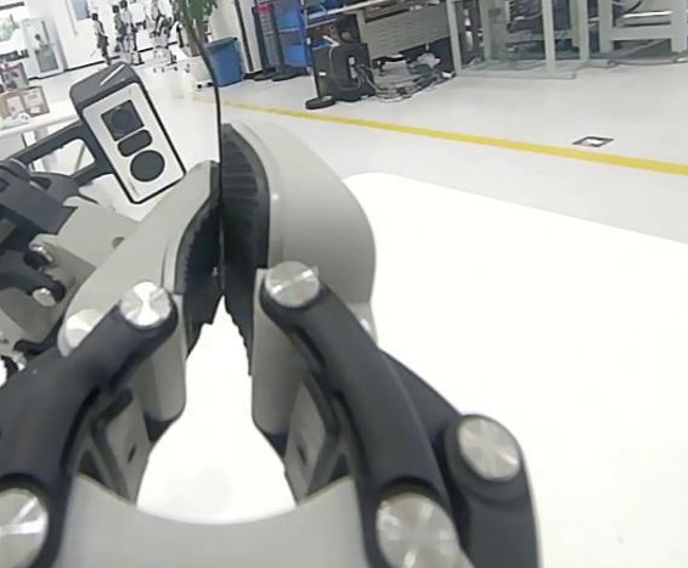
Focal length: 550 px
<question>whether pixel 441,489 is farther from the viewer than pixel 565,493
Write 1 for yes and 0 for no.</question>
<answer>0</answer>
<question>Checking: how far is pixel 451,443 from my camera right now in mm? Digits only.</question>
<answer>83</answer>
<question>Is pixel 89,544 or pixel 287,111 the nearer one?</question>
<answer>pixel 89,544</answer>
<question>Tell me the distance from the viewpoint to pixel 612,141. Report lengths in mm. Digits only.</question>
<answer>2503</answer>
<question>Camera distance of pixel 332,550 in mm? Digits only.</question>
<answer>70</answer>
